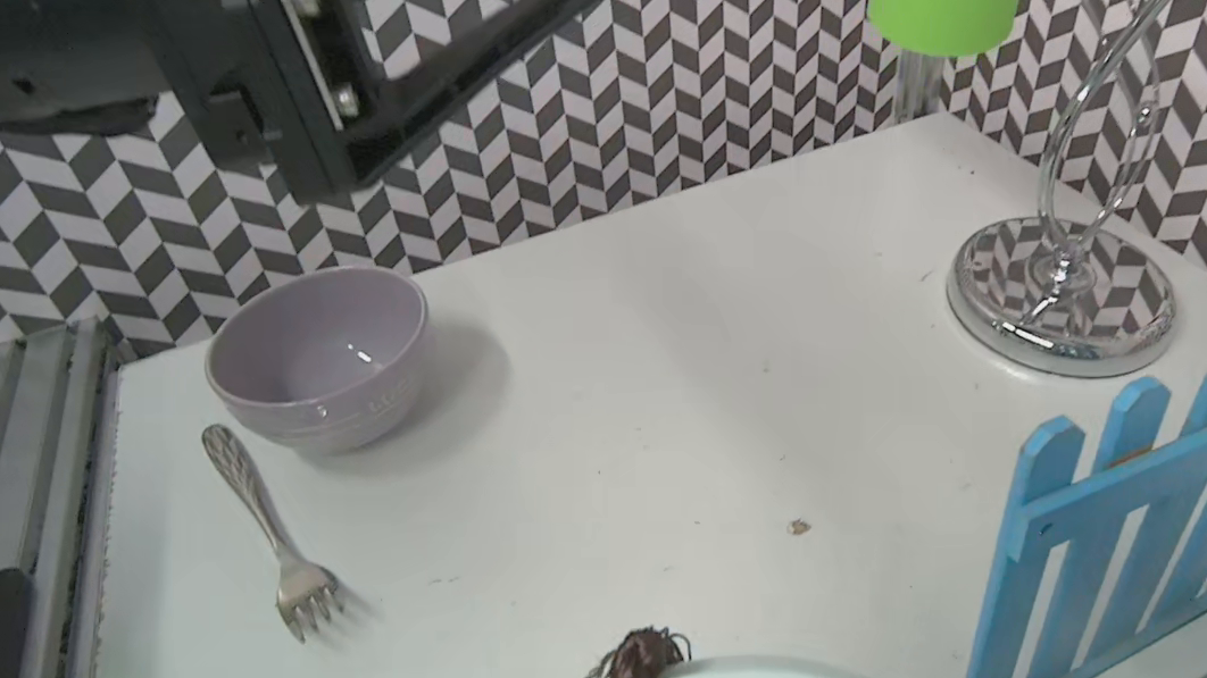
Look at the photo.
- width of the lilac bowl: 122 millimetres
